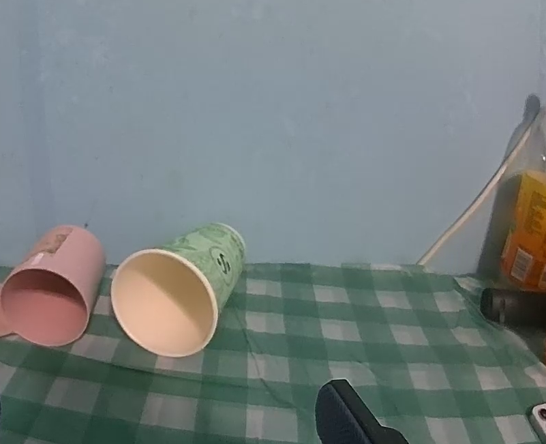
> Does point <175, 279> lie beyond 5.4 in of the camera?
Yes
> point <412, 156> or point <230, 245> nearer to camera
That would be point <230, 245>.
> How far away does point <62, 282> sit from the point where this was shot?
Maybe 12.5 in.
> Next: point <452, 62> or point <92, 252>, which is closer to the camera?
Point <92, 252>, I think.
